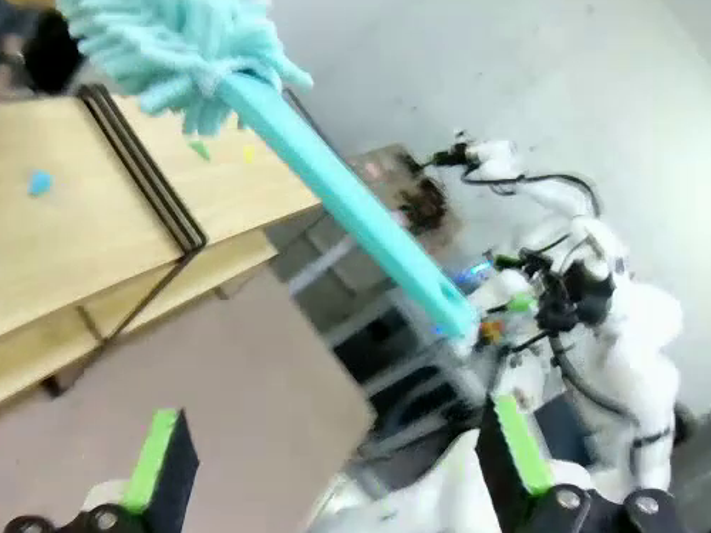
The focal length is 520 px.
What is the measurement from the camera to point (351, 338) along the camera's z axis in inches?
102.94

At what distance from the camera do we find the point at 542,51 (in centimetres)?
301.9

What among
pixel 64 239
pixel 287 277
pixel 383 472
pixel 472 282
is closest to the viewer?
pixel 64 239

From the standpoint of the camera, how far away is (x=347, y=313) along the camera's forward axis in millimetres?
3083

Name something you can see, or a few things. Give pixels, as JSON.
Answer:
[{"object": "duster", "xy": [306, 149]}]

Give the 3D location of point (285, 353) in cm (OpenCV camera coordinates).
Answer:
(-13.9, 17.1, 100.5)

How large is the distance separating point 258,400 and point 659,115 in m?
3.155

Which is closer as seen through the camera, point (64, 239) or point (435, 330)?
point (64, 239)

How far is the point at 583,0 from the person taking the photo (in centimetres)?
280.3

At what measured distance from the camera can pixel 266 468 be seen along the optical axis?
80.5 cm

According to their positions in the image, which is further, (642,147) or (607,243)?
(642,147)

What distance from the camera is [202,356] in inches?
32.98

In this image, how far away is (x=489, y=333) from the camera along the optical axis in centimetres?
238.1

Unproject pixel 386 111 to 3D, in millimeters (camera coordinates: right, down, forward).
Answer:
(215, -1069, 3459)

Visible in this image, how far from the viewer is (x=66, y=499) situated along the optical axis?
52.1 cm

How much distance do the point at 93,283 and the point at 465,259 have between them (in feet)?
8.978

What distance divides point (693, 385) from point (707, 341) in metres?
0.381

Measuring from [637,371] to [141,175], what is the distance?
715 mm
